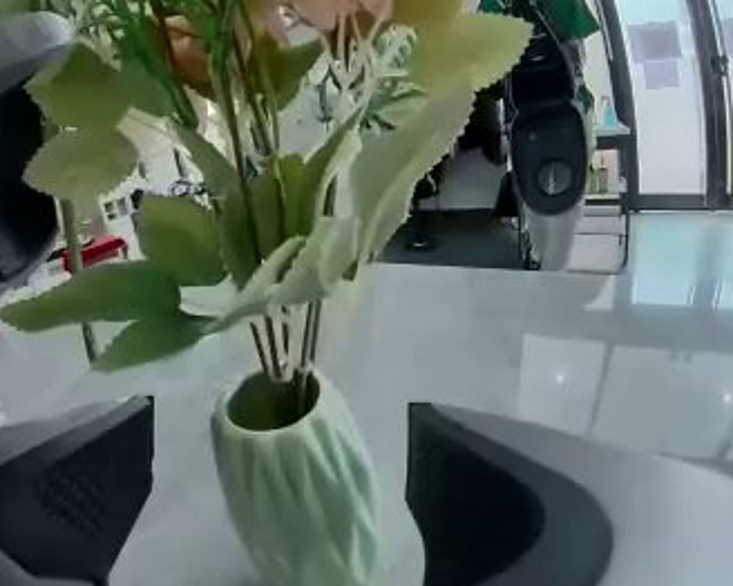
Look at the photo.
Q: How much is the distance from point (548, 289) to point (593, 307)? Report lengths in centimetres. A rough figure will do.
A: 6 centimetres
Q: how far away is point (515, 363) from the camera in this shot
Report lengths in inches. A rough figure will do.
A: 11 inches
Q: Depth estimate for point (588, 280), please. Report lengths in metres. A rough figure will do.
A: 0.38 metres
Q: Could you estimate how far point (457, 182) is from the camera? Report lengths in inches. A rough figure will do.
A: 115 inches
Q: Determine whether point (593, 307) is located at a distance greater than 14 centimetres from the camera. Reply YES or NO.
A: YES
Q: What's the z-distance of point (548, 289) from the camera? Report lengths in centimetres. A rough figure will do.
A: 38 centimetres
